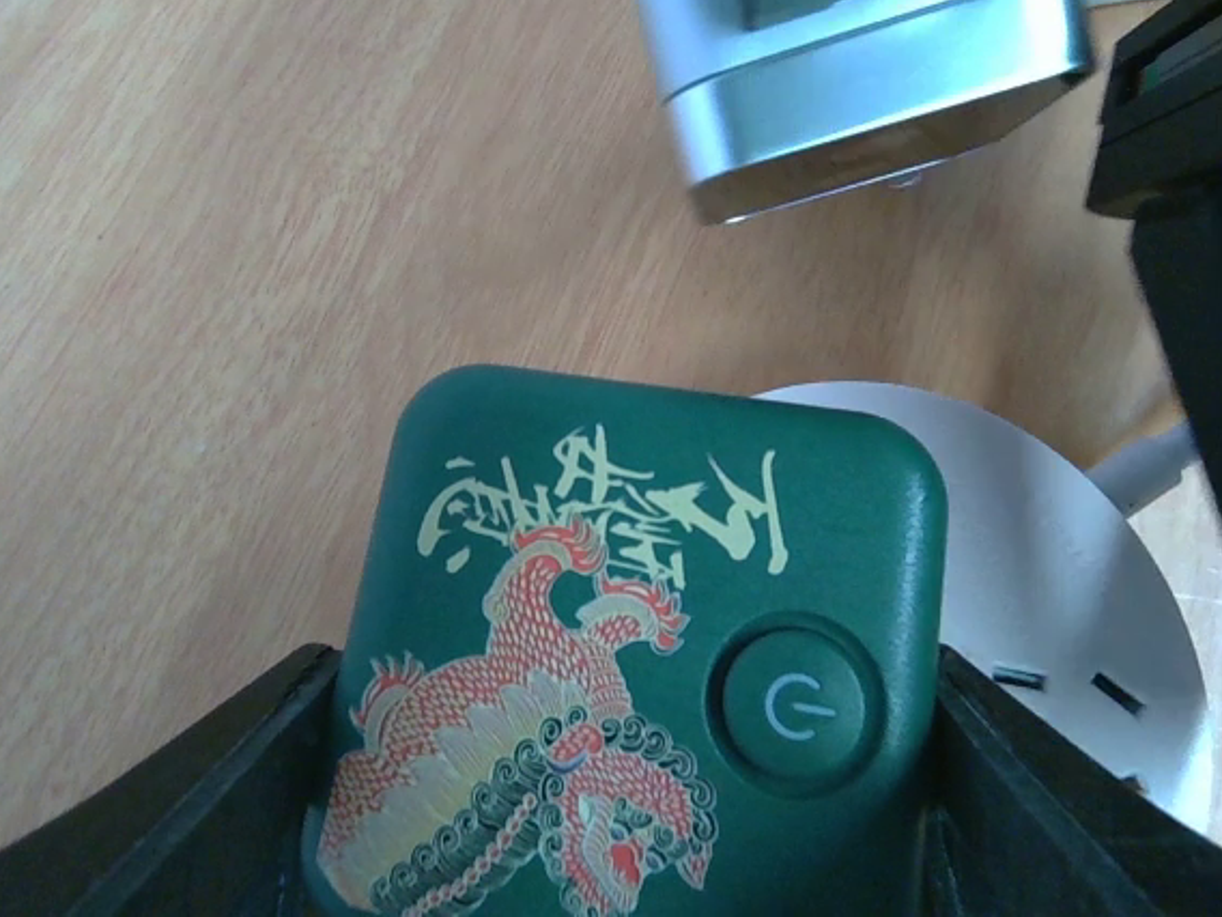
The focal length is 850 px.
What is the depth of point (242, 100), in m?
0.207
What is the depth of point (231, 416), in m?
0.182
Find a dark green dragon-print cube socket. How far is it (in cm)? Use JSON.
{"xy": [637, 674], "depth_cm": 7.8}
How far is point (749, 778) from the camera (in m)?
0.075
